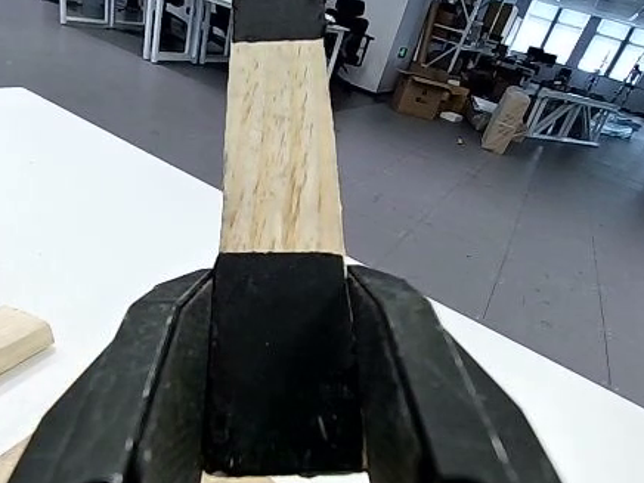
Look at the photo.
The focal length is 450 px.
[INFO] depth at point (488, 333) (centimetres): 43.8
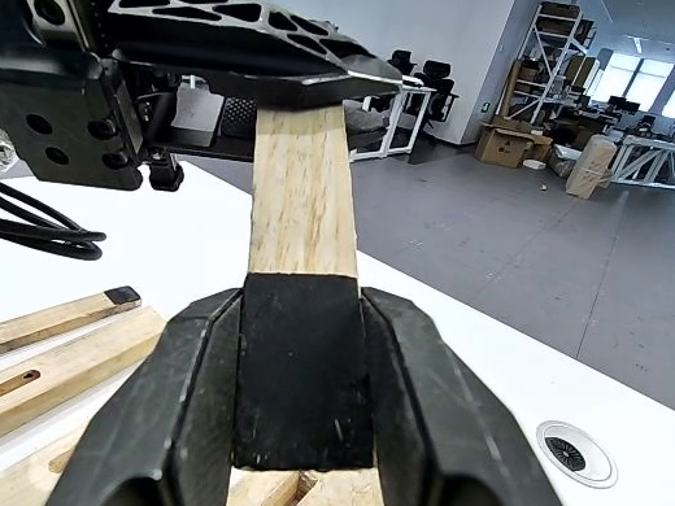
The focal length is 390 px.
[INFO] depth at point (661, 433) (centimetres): 35.7
